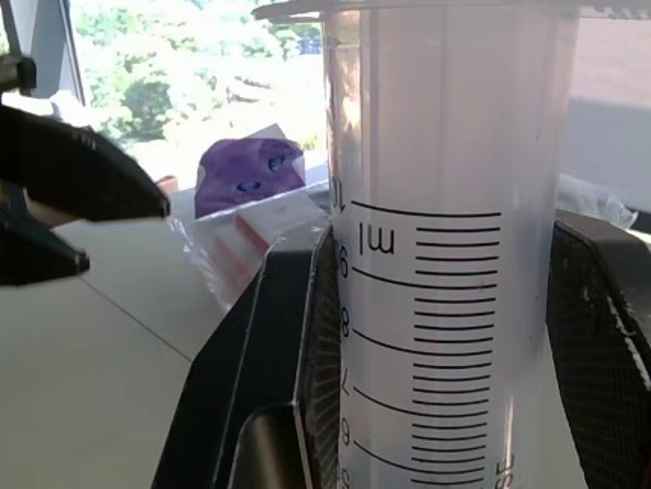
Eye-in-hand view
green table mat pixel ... not visible
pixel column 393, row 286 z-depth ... 84 mm
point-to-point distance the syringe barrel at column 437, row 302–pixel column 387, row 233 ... 12 mm
